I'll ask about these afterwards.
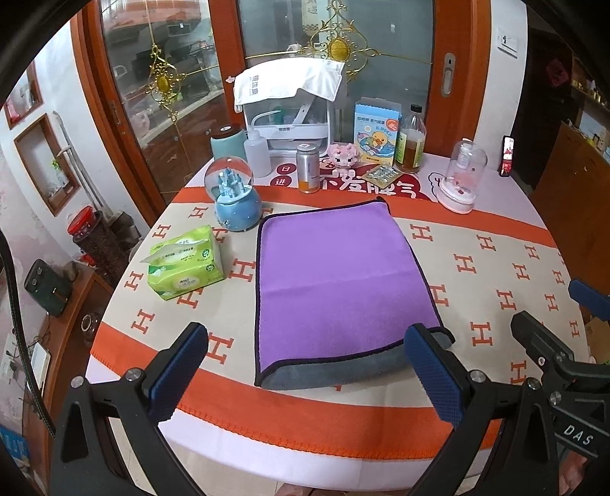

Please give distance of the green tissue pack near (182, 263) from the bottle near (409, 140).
23.7 in
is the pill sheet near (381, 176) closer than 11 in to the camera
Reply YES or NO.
NO
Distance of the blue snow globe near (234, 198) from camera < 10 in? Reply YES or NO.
NO
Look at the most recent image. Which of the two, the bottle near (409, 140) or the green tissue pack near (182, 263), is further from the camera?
the bottle
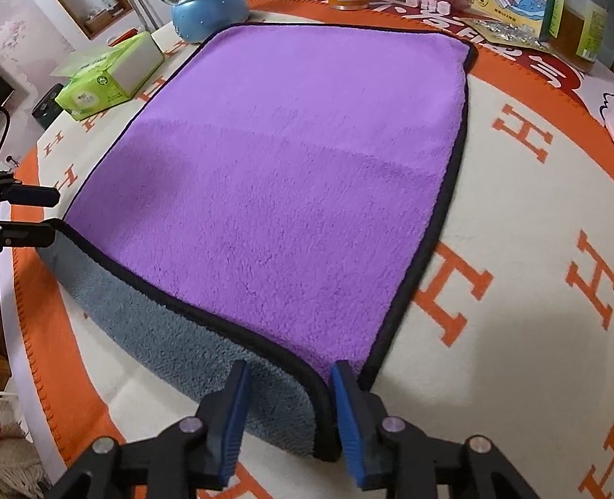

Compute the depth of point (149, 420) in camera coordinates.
5.1 in
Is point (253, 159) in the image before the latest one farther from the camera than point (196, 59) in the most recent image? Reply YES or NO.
YES
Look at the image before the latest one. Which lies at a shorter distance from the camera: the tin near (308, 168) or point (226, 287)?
point (226, 287)
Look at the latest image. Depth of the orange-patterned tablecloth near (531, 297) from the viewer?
4.8 in
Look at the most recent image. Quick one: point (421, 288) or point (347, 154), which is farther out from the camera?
point (347, 154)
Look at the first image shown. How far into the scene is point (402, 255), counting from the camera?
16.1 in
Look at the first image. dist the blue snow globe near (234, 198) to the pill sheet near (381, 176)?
15.1 in
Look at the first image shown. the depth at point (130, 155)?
36.2 in
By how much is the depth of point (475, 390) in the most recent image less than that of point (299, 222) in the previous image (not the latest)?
14.5 in
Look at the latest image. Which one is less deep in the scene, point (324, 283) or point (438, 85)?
point (324, 283)
